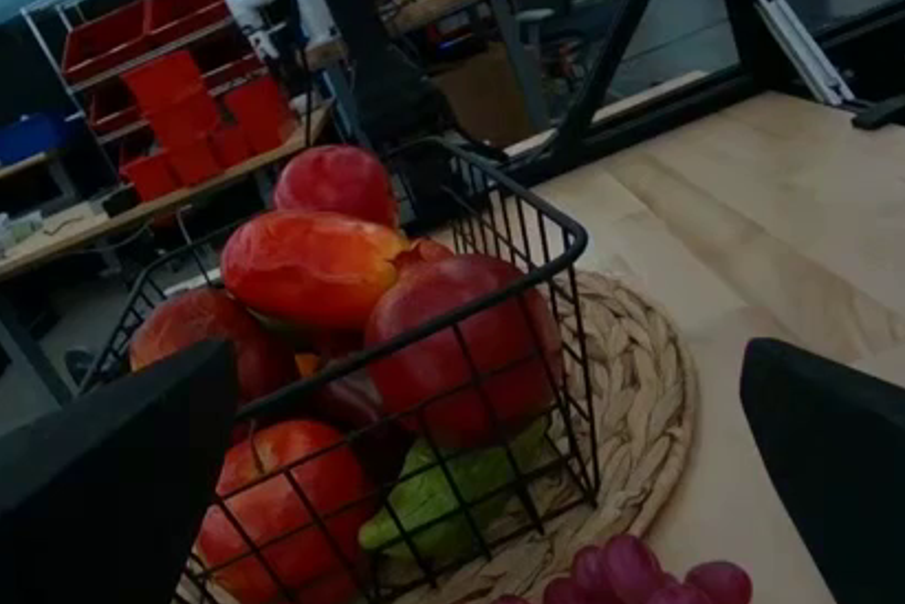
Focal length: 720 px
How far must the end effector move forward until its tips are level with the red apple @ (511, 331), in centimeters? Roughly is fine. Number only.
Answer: 15
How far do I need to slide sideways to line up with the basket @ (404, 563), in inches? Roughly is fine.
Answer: left: 1
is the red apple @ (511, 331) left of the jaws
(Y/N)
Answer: N
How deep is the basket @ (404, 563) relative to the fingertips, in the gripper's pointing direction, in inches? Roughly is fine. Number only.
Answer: 6
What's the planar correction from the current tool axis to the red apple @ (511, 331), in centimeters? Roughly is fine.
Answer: right: 2 / down: 7
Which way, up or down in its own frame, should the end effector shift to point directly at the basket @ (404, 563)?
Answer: down
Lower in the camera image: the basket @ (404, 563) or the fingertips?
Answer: the basket @ (404, 563)
